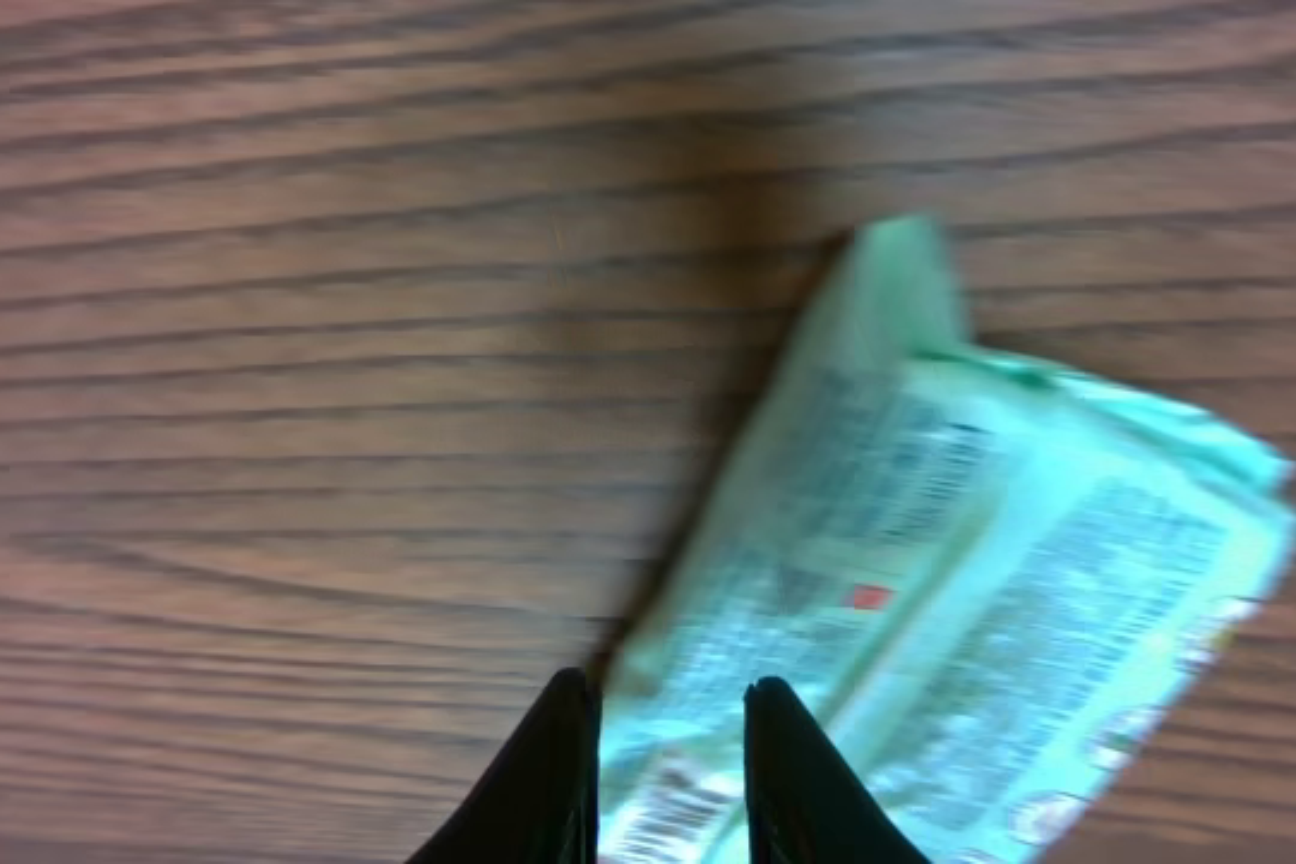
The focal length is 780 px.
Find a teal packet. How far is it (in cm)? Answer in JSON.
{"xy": [992, 548], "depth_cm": 9.8}
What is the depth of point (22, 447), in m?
0.133
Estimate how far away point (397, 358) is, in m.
0.125
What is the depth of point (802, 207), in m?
0.115
